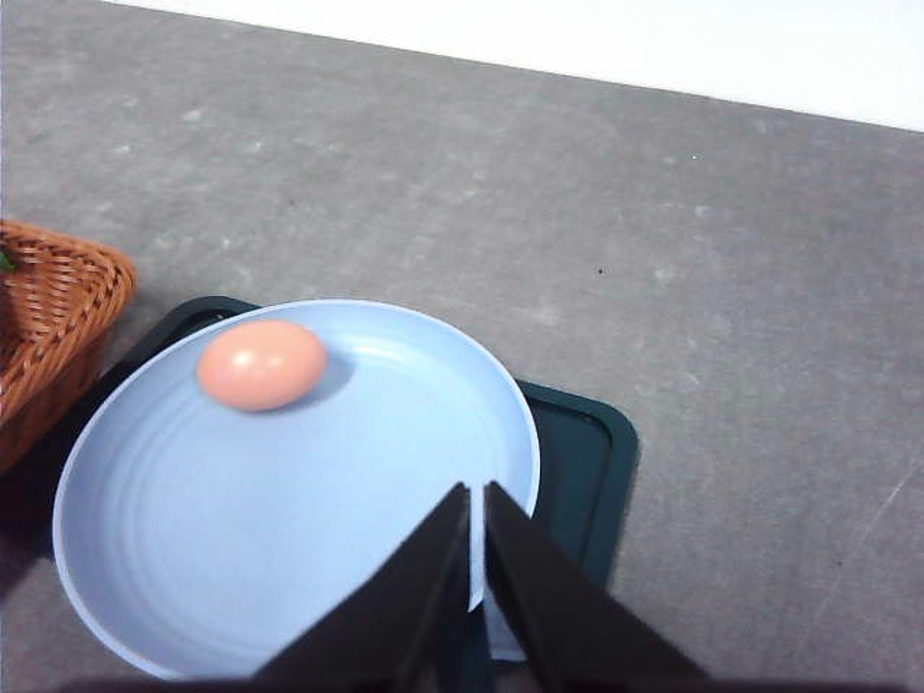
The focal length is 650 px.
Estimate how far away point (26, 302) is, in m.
0.342
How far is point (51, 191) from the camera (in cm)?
46.4
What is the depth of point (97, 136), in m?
0.520
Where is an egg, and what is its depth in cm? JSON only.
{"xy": [262, 364], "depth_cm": 29.6}
